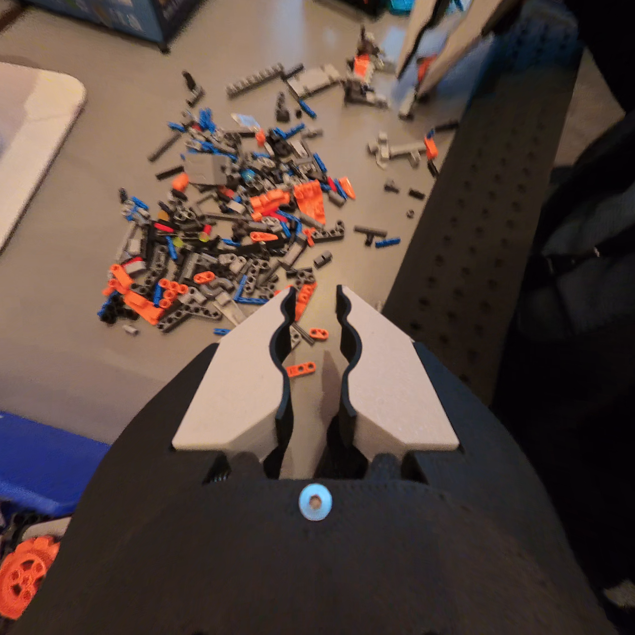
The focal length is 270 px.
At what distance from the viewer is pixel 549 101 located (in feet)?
0.919

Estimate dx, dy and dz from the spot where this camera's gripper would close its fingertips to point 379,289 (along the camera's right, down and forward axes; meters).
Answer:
(0.055, -0.009, 0.086)

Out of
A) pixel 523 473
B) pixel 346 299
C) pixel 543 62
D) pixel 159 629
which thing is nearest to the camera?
pixel 159 629

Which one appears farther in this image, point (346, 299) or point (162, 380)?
point (162, 380)

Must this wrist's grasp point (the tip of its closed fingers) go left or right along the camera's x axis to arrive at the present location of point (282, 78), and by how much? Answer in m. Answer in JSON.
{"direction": "left", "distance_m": 0.039}

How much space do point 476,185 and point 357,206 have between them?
11.0 centimetres

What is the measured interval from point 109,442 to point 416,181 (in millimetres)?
350

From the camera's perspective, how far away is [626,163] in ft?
0.719

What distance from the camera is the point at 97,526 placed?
1.94 inches

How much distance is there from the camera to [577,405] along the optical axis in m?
0.183

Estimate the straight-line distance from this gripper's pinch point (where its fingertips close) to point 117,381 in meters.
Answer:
0.177

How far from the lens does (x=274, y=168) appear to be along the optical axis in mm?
259

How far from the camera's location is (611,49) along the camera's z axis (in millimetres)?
276

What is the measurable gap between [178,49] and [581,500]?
56.9 centimetres

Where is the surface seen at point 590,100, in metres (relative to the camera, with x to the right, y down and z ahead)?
(0.959, -0.763, 0.937)

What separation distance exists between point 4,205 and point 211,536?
35.1 cm

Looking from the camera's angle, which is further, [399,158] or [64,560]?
[399,158]

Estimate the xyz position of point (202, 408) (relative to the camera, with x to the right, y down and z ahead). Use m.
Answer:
(-0.031, 0.024, 0.071)

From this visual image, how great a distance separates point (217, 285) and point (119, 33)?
13.26 inches

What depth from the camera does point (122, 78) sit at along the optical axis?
0.286m

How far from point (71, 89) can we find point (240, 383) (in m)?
0.395

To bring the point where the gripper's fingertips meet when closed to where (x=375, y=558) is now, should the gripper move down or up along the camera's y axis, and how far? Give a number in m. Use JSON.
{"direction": "down", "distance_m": 0.054}

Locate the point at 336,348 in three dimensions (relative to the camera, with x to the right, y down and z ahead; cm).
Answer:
(1.6, 2.5, 22.2)

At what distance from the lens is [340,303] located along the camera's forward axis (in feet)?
0.405

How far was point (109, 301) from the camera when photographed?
21.6 centimetres

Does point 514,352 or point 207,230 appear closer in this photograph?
point 514,352

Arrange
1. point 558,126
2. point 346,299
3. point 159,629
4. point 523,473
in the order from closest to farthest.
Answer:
1. point 159,629
2. point 523,473
3. point 346,299
4. point 558,126
